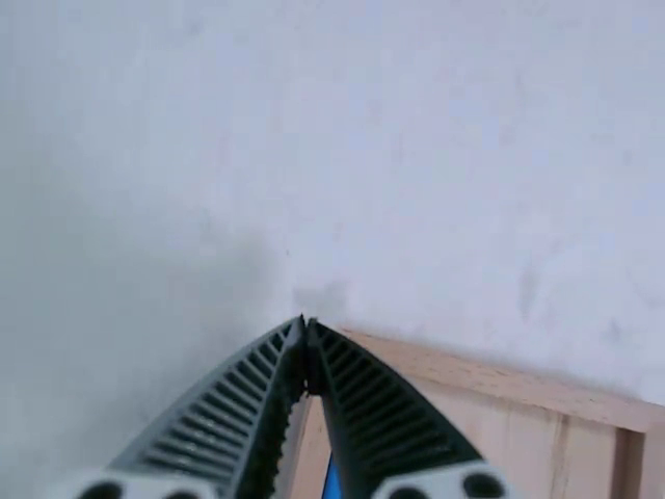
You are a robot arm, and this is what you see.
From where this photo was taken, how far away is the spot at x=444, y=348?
Approx. 146 mm
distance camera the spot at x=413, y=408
Approx. 89 mm
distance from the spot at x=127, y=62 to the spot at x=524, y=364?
Approx. 156 mm
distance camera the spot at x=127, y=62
Approx. 148 mm
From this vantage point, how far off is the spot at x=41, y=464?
Approx. 130 mm
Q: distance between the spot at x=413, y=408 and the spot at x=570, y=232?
Approx. 103 mm
